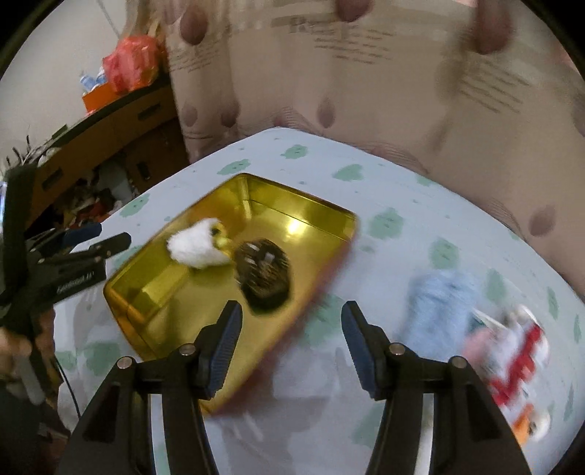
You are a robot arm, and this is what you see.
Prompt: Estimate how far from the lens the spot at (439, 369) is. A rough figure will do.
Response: 6 cm

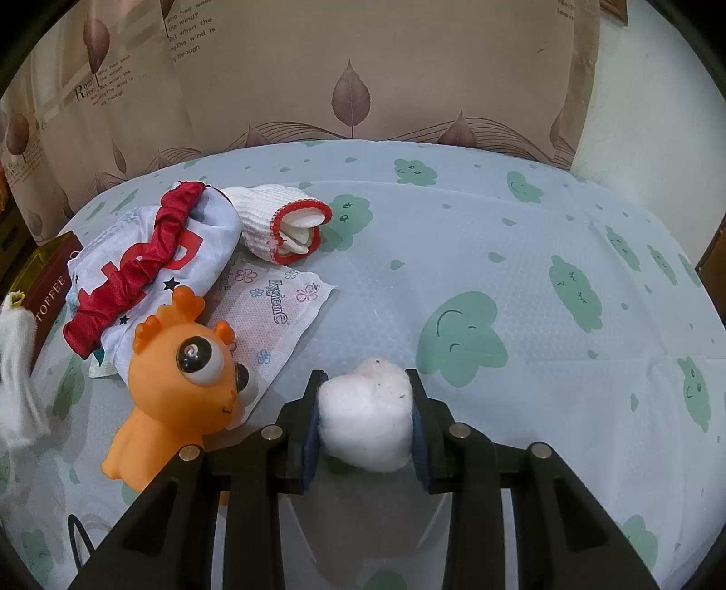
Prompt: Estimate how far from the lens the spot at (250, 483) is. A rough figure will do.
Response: 6 cm

